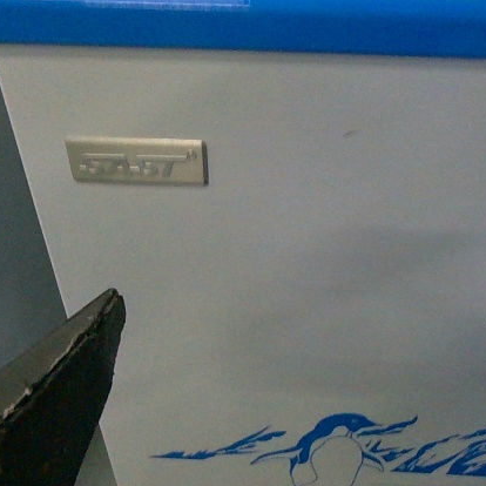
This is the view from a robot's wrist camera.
The gripper's remaining advance to be level with the penguin decal at (332, 458) is 14cm.
The TCP must translate sideways to align with the penguin decal at (332, 458), by 4cm right.
